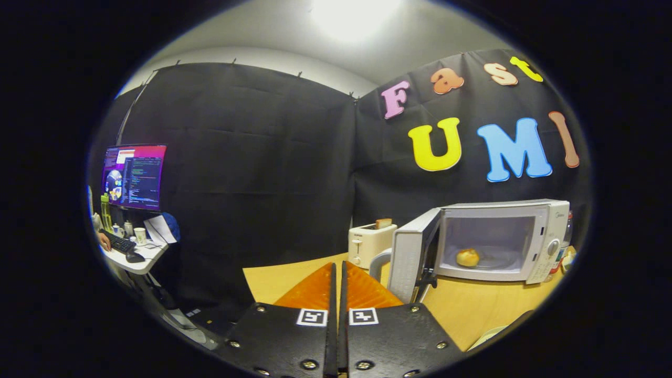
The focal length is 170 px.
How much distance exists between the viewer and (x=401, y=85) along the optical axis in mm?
882

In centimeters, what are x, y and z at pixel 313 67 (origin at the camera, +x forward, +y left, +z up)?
(148.0, 32.4, 175.0)

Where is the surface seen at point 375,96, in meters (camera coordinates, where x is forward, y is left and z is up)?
(1.080, -0.263, 0.856)

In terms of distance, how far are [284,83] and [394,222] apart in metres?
1.251

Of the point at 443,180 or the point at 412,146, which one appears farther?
the point at 412,146

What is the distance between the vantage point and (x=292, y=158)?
0.933 m

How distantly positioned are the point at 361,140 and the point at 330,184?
432 mm

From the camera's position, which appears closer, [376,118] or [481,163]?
[481,163]

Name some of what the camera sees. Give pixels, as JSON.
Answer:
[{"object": "open door", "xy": [412, 254]}, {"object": "microwave", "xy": [546, 236]}]

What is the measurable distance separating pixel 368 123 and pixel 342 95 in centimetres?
38.8

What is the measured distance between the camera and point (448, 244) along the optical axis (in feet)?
1.248

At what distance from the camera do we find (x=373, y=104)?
3.582 ft

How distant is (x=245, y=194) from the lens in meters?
0.782

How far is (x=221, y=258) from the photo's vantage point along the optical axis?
67.9 cm

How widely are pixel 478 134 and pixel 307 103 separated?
1037 mm

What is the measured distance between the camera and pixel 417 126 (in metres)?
0.818

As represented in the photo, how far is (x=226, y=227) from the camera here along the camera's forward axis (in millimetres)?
715

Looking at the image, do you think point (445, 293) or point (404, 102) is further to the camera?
point (404, 102)
